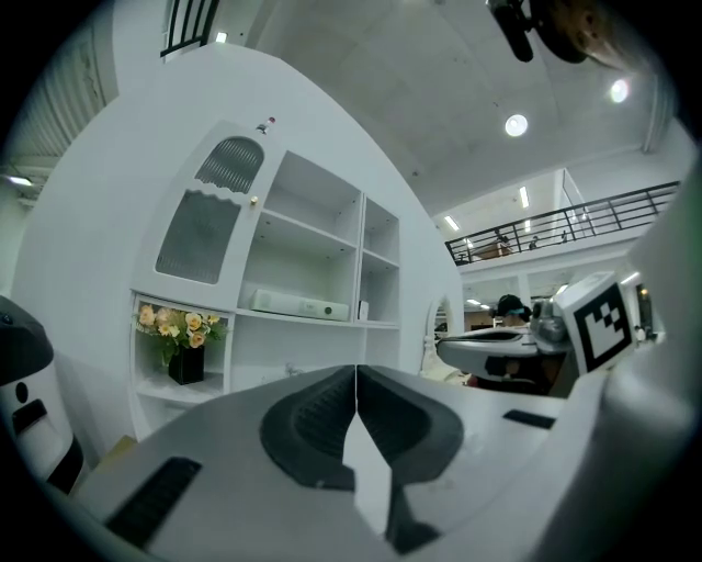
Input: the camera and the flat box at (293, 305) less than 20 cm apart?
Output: no
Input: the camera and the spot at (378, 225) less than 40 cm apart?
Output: no
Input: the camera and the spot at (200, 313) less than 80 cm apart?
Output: yes
